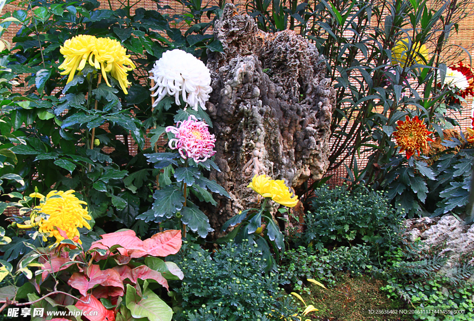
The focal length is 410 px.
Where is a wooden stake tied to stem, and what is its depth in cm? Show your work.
Pixel: (96, 108)
Edges: (89, 171), (99, 73)
Size in the image = sqrt((99 - 89)^2 + (171 - 73)^2) = 99 px
Actual size ≈ 20.9 cm
Depth = focal length * actual size / size in the image = 410 * 20.9 / 99 = 86.6 cm
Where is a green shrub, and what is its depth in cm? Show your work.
Pixel: (348, 217)
Edges: (304, 219), (399, 215)
Size in the image = sqrt((399 - 304)^2 + (219 - 215)^2) = 95 px
Actual size ≈ 24.5 cm
Depth = focal length * actual size / size in the image = 410 * 24.5 / 95 = 105.7 cm
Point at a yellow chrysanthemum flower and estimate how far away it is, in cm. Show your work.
Pixel: (96, 58)
Edges: (60, 47), (134, 67)
Size in the image = sqrt((134 - 60)^2 + (67 - 47)^2) = 77 px
Actual size ≈ 15.0 cm
Depth = focal length * actual size / size in the image = 410 * 15.0 / 77 = 79.9 cm
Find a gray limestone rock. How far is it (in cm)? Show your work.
Pixel: (265, 110)
Edges: (248, 207), (267, 34)
Size in the image = sqrt((267 - 248)^2 + (207 - 34)^2) = 174 px
Actual size ≈ 44.7 cm
Depth = focal length * actual size / size in the image = 410 * 44.7 / 174 = 105.3 cm
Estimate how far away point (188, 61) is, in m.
0.899
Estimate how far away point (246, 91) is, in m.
1.006
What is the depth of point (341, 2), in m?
1.267
